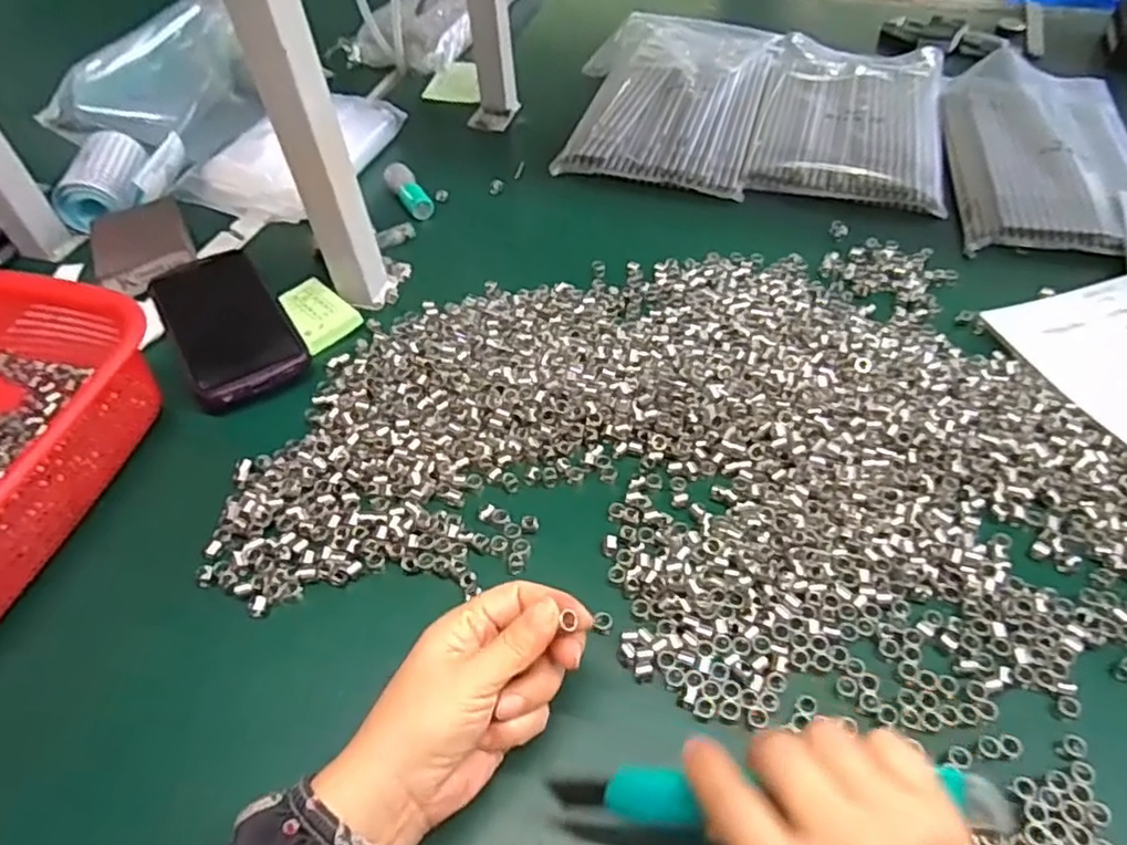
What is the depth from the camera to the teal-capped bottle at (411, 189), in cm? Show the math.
Edge pixels: (387, 165), (430, 219)
True span parallel to the image plane ≈ 6.1 cm
Span in pixels = sqrt((430 - 387)^2 + (219 - 165)^2) = 69 px
Focal length ≈ 710 px
Distance from the camera = focal length * true span / span in pixels = 710 * 6.1 / 69 = 62.8 cm
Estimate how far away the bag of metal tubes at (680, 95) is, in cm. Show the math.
Edge pixels: (551, 164), (742, 199)
True span parallel to the image plane ≈ 20.6 cm
Span in pixels = sqrt((742 - 551)^2 + (199 - 164)^2) = 194 px
Distance from the camera = focal length * true span / span in pixels = 710 * 20.6 / 194 = 75.4 cm
